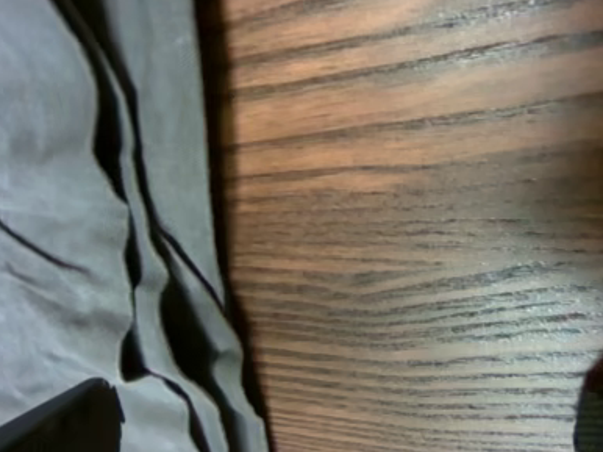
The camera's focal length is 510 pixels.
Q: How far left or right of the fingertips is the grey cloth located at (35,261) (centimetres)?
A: 8.4 to the left
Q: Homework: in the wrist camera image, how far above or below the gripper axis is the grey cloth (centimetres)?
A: 0.5 up
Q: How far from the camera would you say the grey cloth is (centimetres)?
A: 13.5
